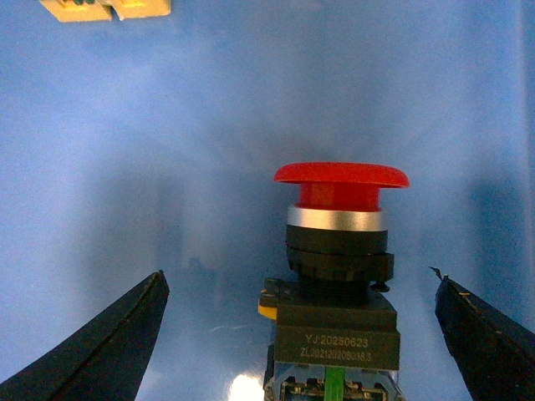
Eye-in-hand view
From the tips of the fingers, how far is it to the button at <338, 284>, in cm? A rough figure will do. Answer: 2
